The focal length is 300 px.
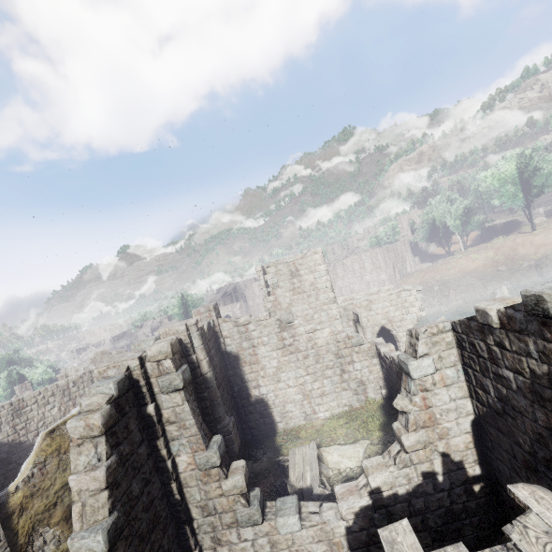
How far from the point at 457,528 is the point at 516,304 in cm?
706

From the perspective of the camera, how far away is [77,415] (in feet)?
21.4

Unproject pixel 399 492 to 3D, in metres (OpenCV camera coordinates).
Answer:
(3.42, 6.07, 8.25)

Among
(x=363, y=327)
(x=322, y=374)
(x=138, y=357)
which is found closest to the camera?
(x=138, y=357)

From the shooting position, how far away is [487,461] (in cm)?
821

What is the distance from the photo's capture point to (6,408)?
18280 millimetres

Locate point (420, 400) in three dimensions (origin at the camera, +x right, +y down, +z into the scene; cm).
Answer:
(396, 346, 821)

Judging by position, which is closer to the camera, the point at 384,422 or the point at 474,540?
the point at 474,540

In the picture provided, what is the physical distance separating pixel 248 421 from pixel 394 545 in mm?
15799

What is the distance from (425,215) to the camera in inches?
2273

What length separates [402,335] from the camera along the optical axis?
2242 centimetres

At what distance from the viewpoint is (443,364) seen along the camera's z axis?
26.9 feet

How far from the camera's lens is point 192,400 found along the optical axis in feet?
29.0

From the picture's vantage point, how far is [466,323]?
24.4 feet

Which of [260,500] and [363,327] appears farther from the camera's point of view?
[363,327]

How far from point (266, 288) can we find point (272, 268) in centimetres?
443

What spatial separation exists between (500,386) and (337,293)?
151ft

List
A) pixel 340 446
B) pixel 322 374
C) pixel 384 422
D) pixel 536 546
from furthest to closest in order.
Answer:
pixel 322 374
pixel 384 422
pixel 340 446
pixel 536 546

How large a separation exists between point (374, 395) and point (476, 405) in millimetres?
10168

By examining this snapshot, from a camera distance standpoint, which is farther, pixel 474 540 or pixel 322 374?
pixel 322 374

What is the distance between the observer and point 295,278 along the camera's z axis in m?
22.3

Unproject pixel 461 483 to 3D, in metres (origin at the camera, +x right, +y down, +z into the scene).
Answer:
(5.14, 5.78, 8.26)

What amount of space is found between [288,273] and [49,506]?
17577mm
